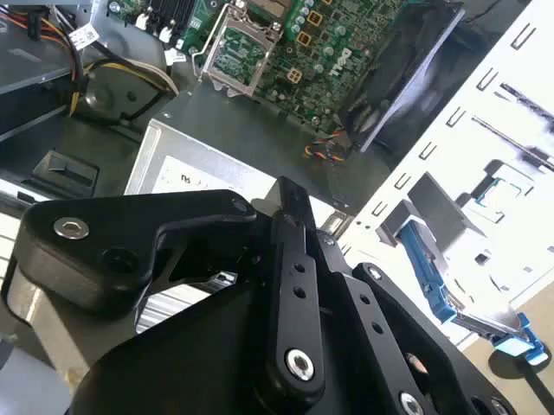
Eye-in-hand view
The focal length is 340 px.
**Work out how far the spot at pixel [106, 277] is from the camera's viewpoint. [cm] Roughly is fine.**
6 centimetres

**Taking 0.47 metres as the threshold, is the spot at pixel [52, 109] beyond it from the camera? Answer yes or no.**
No

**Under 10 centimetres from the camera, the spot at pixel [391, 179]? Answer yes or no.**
No

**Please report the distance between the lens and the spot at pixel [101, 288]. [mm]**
64 millimetres

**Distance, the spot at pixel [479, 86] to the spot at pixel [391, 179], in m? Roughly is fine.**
0.06 metres

